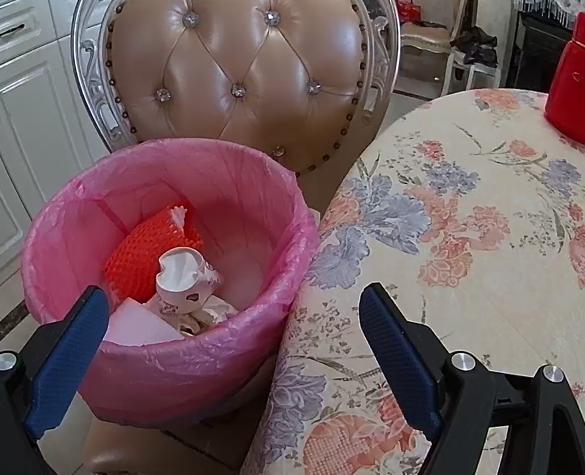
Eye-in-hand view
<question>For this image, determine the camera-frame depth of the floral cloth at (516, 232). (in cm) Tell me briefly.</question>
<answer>Around 31.4 centimeters.</answer>
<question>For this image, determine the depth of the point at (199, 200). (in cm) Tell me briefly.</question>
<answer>Around 38.2 centimeters.</answer>
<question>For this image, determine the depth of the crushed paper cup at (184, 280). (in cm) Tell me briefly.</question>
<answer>Around 31.0 centimeters.</answer>
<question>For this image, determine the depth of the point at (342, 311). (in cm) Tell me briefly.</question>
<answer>Around 25.2 centimeters.</answer>
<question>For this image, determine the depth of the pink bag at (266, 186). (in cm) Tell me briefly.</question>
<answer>Around 31.6 centimeters.</answer>
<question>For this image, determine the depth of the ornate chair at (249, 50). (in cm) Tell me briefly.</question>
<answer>Around 46.5 centimeters.</answer>
